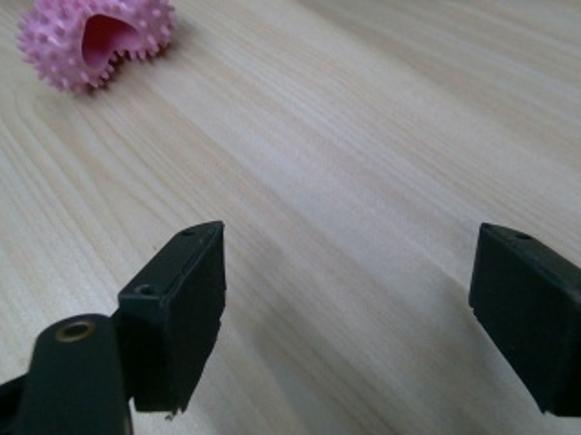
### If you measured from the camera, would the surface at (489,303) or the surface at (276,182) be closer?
The surface at (489,303)

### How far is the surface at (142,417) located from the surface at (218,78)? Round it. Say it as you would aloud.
Twelve centimetres

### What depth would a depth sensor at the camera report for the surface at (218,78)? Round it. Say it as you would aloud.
Sixteen centimetres

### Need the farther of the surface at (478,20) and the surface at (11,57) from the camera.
The surface at (11,57)

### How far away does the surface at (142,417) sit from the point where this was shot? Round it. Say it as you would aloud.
Nine centimetres

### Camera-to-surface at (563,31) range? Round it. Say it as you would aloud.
Fifteen centimetres

